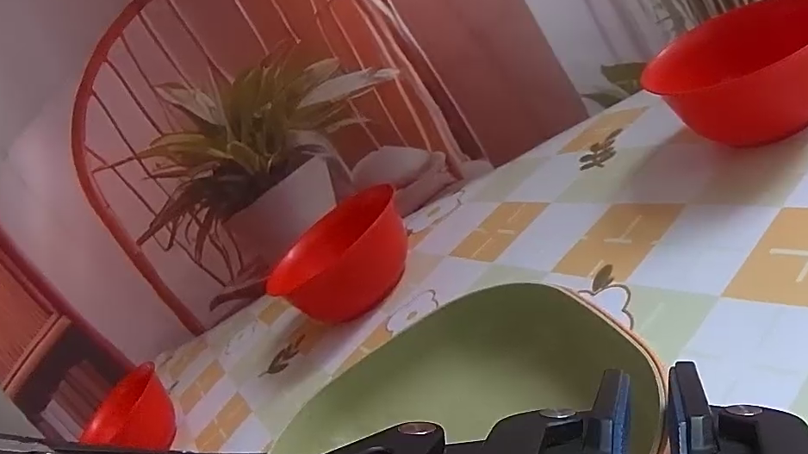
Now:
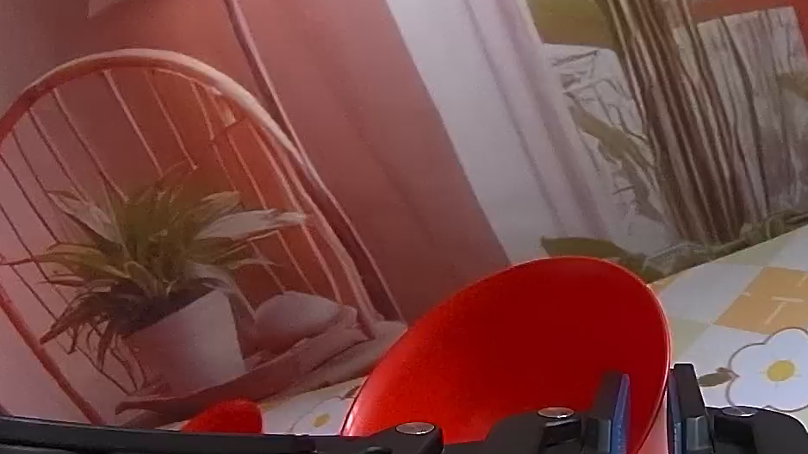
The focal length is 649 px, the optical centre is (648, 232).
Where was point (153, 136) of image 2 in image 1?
[260, 19]
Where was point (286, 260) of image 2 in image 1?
[381, 115]
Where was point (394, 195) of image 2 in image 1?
[475, 44]
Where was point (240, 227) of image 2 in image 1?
[340, 89]
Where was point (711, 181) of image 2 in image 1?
[733, 7]
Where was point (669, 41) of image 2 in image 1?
out of view
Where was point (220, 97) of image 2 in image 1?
out of view
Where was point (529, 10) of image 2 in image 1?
out of view
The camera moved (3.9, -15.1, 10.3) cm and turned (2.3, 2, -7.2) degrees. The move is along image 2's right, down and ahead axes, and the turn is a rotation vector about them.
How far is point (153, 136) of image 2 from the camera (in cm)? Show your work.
In image 1: (260, 19)
Lens distortion: too large to triangulate
Estimated depth ≈ 40.7 cm
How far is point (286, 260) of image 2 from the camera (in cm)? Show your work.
In image 1: (381, 115)
Lens distortion: too large to triangulate
Estimated depth ≈ 49.8 cm
